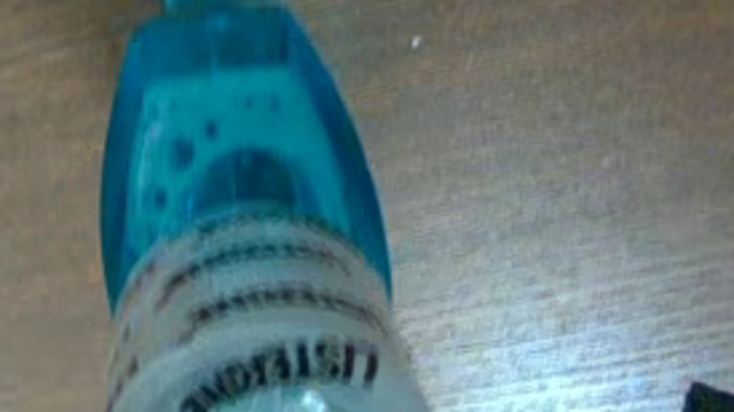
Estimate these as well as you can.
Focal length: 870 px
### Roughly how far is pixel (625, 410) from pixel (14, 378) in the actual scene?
~18.4 centimetres

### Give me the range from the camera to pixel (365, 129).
~24.7 centimetres

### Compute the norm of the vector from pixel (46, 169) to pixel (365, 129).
~9.1 centimetres

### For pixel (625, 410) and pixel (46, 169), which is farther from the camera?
pixel (625, 410)

